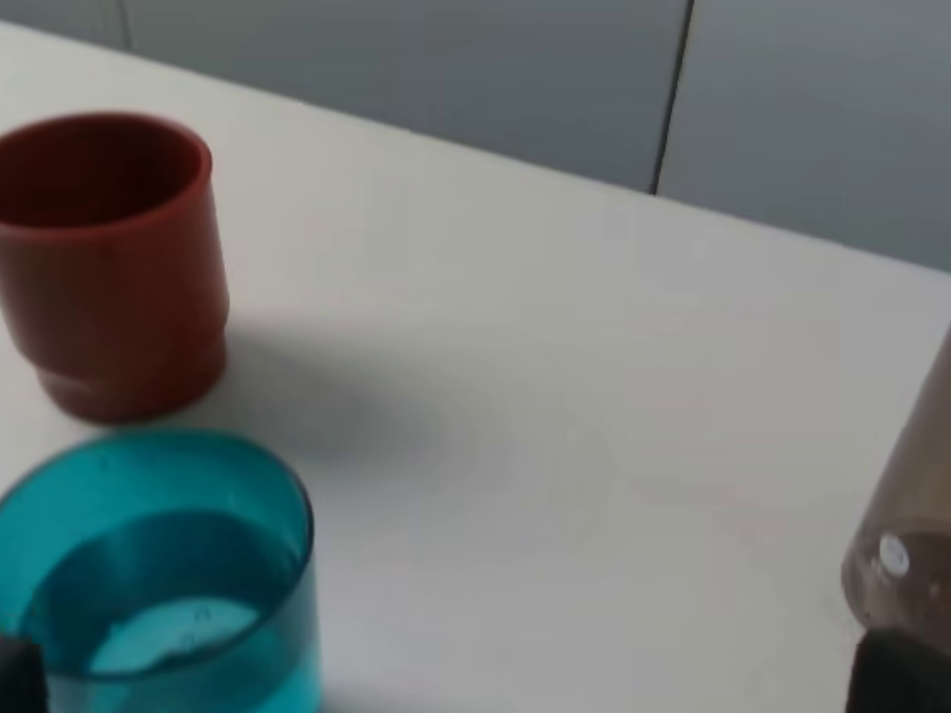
Any idea how wide the red cup is?
[A] 3.5 cm
[B] 7.3 cm
Answer: [B]
How long is the red cup please?
[A] 10.8 cm
[B] 5.4 cm
Answer: [A]
